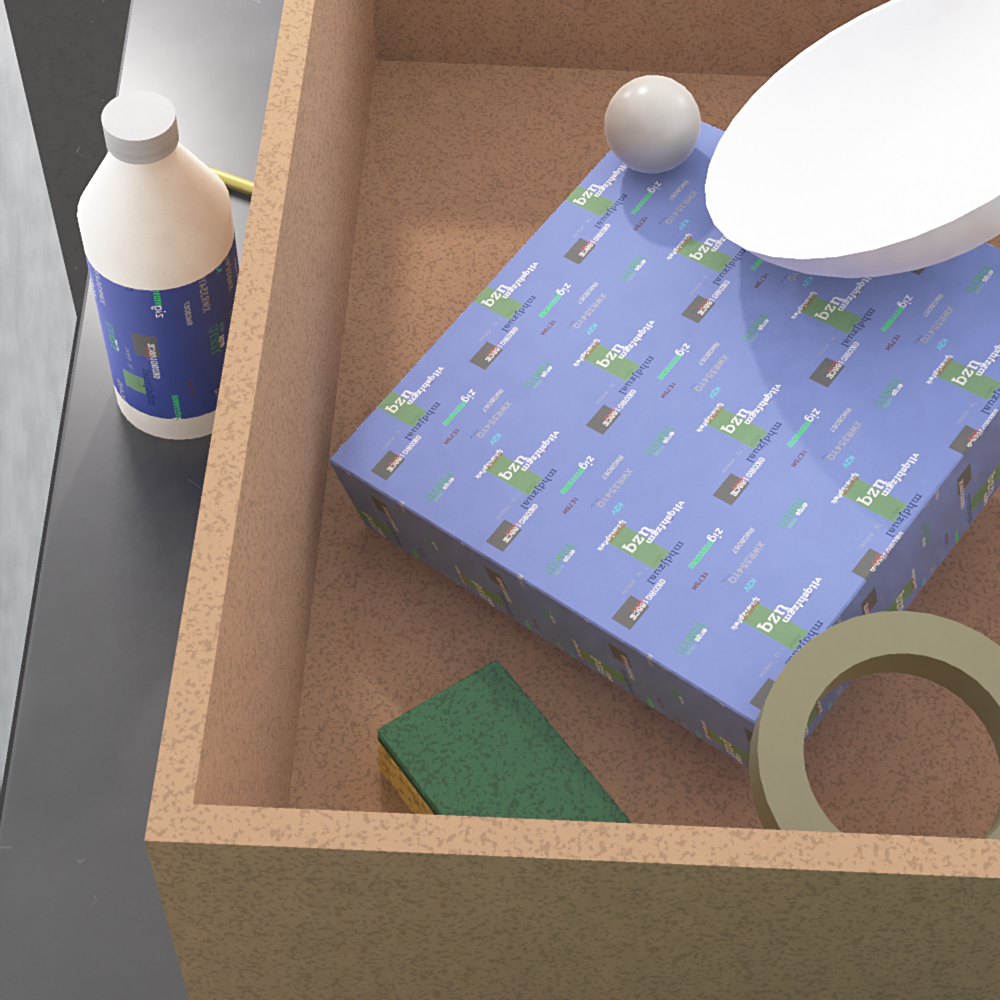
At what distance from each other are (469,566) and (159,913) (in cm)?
18.7

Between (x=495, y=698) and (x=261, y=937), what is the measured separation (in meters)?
0.216

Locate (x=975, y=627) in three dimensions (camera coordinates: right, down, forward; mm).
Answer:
(209, 56, 825)

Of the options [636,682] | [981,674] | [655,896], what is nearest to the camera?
[655,896]

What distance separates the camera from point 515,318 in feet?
2.699

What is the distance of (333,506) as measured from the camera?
857 millimetres

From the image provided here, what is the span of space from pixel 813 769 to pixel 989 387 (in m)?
0.173

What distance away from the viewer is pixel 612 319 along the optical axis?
809 millimetres

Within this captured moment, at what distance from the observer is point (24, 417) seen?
1.713 meters

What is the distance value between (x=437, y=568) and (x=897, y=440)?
8.22 inches

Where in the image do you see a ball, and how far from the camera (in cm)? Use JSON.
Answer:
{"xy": [652, 124], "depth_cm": 81.4}

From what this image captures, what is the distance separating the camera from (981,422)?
0.737m

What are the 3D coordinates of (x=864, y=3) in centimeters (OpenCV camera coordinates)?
(19.4, -26.5, 100.1)

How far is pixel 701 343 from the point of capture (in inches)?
31.14

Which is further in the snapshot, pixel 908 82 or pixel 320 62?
pixel 908 82

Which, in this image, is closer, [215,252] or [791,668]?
[791,668]

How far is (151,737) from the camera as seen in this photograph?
78.6cm

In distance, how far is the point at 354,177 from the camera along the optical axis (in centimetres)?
94.4
